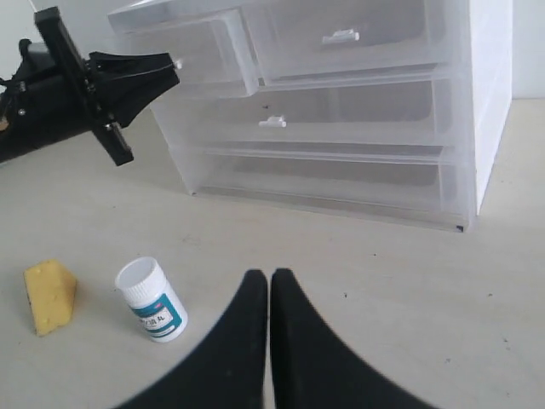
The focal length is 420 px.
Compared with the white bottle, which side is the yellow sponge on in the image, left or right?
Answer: left
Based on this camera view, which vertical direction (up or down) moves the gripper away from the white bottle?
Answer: up
